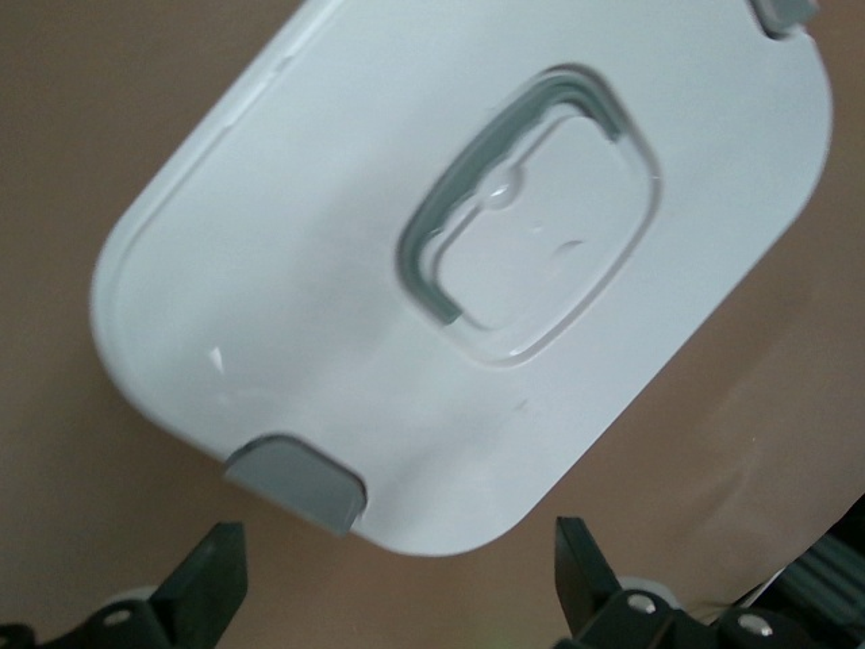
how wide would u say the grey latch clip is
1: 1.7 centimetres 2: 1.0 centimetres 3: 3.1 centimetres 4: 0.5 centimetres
3: 3.1 centimetres

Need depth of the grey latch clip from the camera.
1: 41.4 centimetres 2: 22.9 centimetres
2: 22.9 centimetres

